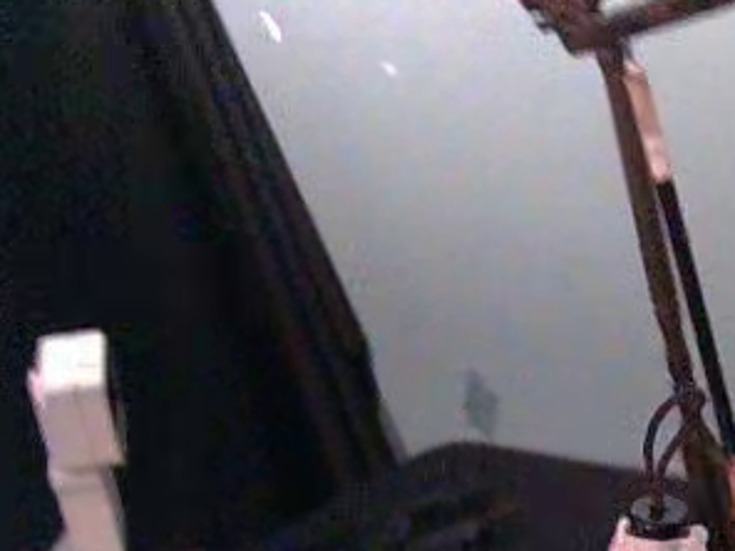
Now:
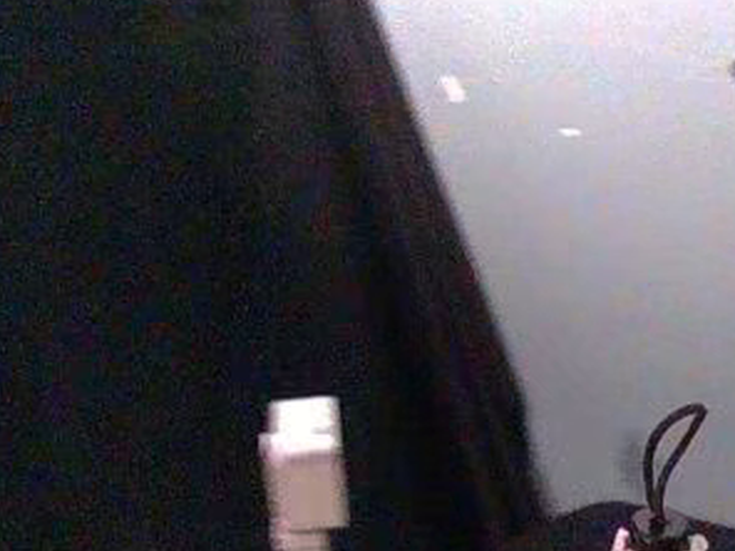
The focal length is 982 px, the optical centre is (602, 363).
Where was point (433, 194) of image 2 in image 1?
[257, 137]
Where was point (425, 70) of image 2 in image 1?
[240, 9]
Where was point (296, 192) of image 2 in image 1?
[108, 137]
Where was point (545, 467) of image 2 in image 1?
[391, 413]
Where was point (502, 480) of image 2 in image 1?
[348, 426]
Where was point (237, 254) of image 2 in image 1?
[45, 204]
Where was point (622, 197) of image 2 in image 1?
[443, 133]
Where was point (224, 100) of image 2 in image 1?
[19, 40]
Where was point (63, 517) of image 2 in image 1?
out of view
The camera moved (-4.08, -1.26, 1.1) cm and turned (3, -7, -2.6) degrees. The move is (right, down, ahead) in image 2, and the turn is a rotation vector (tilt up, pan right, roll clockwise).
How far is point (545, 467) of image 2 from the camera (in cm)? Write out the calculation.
Same point in image 1: (391, 413)
Lens distortion: small
With the camera's turn undone = (391, 413) rotated by (-3, 7, 2.6) degrees = (510, 457)
Disparity in x = 510 - 545 = -35 px
Pixels from centre = 510 - 602 = -92 px
Depth = (focal length × move right - pixels from centre × move ahead) / disparity = (982 × (-4.08) - (-92) × 1.1) / (-35) = (-4006.56 - (-101.2)) / (-35) = -3905.36 / (-35) = 111.6 cm
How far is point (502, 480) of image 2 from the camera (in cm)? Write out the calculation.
Same point in image 1: (348, 426)
Lens distortion: small
With the camera's turn undone = (348, 426) rotated by (-3, 7, 2.6) degrees = (468, 467)
Disparity in x = 468 - 502 = -34 px
Pixels from centre = 468 - 602 = -134 px
Depth = (focal length × move right - pixels from centre × move ahead) / disparity = (982 × (-4.08) - (-134) × 1.1) / (-34) = (-4006.56 - (-147.4)) / (-34) = -3859.16 / (-34) = 113.5 cm
